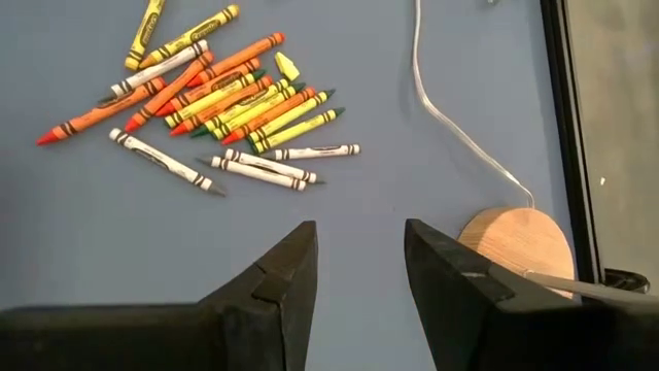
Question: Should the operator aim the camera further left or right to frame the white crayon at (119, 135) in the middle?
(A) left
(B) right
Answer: A

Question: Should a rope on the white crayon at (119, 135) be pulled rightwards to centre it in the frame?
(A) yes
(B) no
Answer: A

